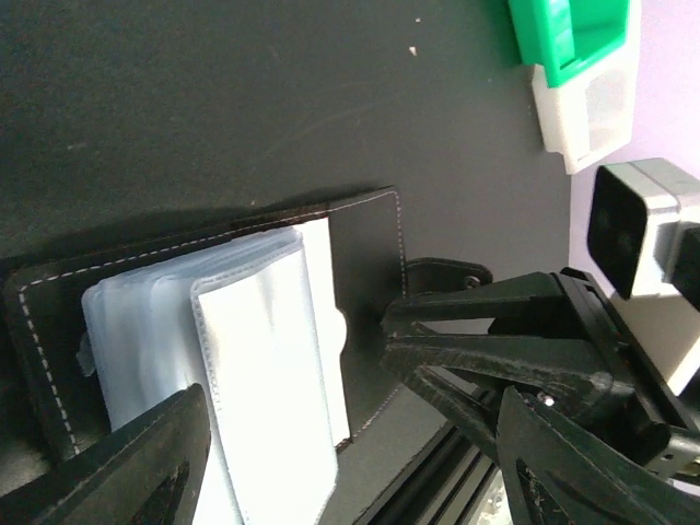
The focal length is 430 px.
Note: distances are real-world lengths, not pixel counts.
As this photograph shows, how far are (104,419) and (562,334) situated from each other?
0.169 meters

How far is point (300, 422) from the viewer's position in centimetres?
13.6

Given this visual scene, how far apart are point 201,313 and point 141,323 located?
0.51 inches

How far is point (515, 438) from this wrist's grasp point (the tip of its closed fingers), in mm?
34

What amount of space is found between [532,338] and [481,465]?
0.230 meters

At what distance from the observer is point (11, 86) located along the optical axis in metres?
0.086

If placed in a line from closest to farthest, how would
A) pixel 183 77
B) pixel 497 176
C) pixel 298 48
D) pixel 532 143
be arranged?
1. pixel 183 77
2. pixel 298 48
3. pixel 497 176
4. pixel 532 143

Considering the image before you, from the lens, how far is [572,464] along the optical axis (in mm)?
64

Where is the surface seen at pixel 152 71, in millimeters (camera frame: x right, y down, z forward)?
(-51, -50, 109)

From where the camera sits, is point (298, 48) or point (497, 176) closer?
point (298, 48)

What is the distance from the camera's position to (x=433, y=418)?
0.266 meters

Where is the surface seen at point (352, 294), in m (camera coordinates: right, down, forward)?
(0.001, 0.012, 0.180)

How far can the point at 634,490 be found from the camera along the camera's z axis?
54 mm

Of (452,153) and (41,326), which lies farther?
(452,153)

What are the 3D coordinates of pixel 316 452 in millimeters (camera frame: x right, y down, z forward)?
(-12, 63, 145)

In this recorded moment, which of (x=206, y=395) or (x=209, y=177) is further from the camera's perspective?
(x=209, y=177)

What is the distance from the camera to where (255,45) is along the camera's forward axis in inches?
5.36

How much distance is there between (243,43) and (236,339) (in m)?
0.091

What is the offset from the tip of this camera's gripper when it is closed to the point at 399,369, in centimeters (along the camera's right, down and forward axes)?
(1.9, 0.9, 7.9)

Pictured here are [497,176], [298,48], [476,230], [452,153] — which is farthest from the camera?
[497,176]

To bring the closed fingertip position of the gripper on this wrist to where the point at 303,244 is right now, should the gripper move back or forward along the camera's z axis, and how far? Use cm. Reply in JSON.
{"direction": "forward", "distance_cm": 4.2}

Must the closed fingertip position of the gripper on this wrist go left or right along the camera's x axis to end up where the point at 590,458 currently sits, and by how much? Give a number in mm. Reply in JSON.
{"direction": "right", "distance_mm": 34}

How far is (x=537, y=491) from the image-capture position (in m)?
0.079

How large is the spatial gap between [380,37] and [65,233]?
0.159 metres

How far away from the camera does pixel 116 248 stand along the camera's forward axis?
0.341 feet

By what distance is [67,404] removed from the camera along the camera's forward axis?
0.320ft

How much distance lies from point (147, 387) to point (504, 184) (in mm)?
327
